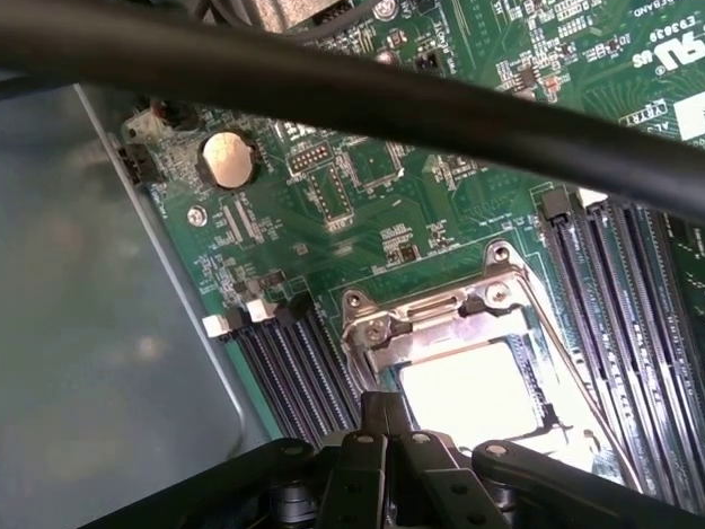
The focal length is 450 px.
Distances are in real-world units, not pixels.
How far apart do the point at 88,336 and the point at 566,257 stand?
0.155 m

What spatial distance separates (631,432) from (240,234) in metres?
0.163

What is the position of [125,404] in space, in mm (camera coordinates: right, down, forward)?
(-72, 45, 140)

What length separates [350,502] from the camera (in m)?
0.079

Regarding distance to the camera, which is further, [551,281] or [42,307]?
[551,281]

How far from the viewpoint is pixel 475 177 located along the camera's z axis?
14.8 cm

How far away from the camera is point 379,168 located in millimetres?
155

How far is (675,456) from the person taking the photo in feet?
0.519

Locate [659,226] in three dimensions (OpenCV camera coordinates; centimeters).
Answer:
(9.4, -1.2, 13.5)

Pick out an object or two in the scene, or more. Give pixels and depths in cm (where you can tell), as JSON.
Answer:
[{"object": "cpu", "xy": [468, 394], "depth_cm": 16.2}, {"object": "thick black cable", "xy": [327, 94]}, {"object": "green motherboard", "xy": [361, 206], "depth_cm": 16.0}]

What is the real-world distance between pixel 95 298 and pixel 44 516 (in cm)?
6.2

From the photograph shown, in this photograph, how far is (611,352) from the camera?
0.152 metres

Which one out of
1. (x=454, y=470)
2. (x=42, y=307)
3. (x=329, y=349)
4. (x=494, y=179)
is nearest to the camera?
(x=454, y=470)

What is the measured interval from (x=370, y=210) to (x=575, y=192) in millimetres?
66

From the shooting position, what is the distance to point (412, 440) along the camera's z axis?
0.108 metres

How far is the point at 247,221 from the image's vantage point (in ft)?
0.563

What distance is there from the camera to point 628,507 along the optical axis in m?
0.078

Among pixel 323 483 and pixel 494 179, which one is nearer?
pixel 323 483
